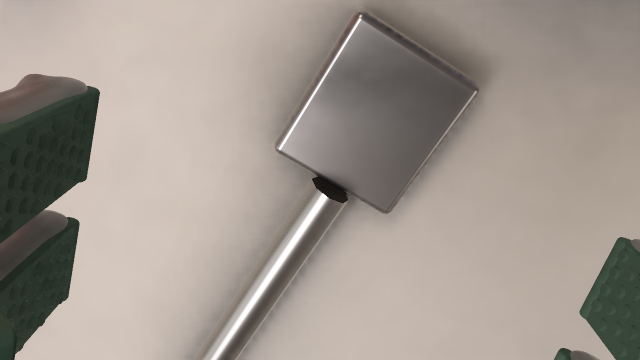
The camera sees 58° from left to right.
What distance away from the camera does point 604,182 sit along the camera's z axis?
0.225m

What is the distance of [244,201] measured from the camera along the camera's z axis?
23.1cm

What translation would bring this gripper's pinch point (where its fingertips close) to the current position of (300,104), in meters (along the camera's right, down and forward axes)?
(-0.010, -0.046, 0.077)

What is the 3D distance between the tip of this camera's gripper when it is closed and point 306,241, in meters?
0.086

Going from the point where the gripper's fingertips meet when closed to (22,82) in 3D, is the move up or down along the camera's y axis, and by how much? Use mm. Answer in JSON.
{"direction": "up", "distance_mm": 37}

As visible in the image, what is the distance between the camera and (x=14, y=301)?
103 millimetres

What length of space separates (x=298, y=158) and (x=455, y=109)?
0.059 meters

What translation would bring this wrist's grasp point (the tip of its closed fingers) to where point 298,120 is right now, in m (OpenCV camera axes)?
(-0.011, -0.041, 0.078)

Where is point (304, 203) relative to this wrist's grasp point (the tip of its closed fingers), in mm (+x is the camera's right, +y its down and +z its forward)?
(-9, -11, 82)

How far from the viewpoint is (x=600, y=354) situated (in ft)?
0.829

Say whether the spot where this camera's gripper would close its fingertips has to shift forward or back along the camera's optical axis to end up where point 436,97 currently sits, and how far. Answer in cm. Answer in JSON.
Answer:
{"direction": "forward", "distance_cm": 7.2}

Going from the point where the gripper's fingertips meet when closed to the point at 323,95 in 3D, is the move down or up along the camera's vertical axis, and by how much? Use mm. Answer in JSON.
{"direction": "up", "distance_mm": 49}

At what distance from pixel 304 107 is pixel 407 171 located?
0.147 ft

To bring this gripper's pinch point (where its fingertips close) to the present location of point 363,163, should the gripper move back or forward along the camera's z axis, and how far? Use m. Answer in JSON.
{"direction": "forward", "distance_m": 0.083}

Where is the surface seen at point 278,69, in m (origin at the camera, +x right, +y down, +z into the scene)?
(-0.015, -0.041, 0.212)

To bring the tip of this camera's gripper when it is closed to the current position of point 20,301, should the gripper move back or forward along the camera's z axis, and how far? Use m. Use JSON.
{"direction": "back", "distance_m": 0.022}

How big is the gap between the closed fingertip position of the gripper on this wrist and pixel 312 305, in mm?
125

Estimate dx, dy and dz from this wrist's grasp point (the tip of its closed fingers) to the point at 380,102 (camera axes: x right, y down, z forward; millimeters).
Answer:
(18, -47, 74)

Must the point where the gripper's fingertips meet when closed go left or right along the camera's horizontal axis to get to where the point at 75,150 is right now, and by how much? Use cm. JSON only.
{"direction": "left", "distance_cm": 5.0}

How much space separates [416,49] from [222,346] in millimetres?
140
